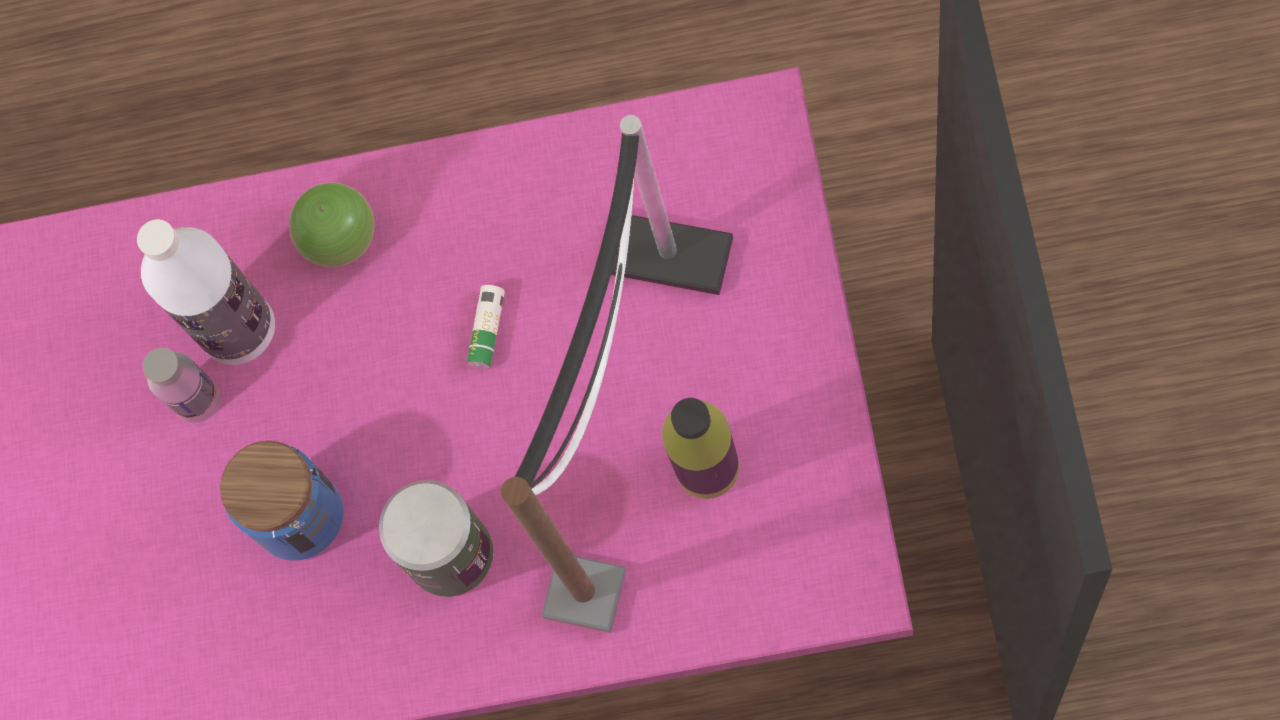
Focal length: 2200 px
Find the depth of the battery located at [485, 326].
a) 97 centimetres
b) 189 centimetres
b) 189 centimetres
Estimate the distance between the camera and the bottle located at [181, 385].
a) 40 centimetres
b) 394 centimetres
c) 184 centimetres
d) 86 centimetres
c) 184 centimetres
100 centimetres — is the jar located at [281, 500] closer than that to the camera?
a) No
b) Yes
a) No
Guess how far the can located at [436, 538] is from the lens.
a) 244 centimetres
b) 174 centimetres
b) 174 centimetres
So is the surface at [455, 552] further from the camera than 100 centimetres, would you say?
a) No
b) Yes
b) Yes
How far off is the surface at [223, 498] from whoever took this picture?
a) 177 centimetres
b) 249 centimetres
a) 177 centimetres
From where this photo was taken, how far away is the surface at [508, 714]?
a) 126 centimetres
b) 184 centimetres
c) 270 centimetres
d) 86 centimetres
c) 270 centimetres
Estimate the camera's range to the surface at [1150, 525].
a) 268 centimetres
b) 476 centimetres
a) 268 centimetres
